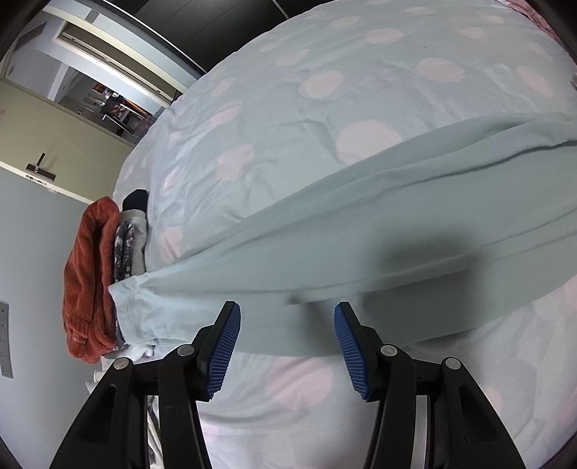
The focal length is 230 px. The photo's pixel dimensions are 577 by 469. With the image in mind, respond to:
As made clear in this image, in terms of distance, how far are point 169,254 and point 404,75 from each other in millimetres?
427

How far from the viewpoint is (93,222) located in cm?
32.7

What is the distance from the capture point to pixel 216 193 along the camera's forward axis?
30.6 centimetres

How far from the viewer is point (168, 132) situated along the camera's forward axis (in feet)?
1.701

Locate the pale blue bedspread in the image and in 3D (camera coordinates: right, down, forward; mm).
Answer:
(361,70), at (101, -232, 248)

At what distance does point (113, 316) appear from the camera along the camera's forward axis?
289mm

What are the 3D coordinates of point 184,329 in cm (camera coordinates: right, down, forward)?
(-13.8, 12.4, 26.0)

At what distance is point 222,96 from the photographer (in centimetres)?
41.8

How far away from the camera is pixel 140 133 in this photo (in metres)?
2.525

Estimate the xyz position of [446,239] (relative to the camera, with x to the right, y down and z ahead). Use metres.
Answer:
(0.124, 0.002, 0.149)

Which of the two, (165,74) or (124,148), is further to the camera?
(124,148)

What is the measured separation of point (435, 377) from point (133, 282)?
15.45 inches

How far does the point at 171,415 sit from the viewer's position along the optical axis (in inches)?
1.63

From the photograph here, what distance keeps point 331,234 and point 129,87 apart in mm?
3183

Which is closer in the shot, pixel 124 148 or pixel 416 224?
pixel 416 224

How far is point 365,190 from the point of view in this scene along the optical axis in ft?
0.651

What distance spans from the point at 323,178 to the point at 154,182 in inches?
16.24

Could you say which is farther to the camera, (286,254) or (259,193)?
(259,193)
